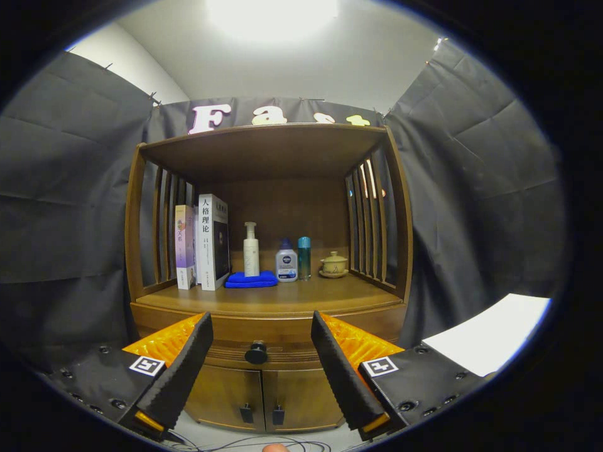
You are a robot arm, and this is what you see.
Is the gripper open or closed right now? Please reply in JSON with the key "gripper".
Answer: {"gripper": "open"}
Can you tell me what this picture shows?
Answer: A two-jawed gripper faces a brown cabinet holding books, bottles, a folded blue cloth and a small lidded pot, with dark curtains around it.
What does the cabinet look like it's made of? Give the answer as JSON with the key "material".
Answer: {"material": "wood"}
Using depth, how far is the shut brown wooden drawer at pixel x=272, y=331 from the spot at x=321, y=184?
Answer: 55.5 centimeters.
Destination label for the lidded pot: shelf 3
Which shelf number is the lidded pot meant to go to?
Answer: The lidded pot is meant to go to shelf 3.
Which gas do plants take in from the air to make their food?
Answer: Carbon dioxide
